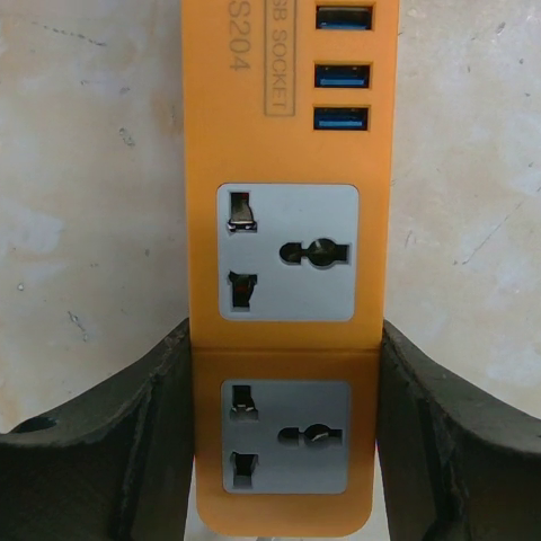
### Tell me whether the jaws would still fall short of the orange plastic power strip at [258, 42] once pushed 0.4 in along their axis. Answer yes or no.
yes

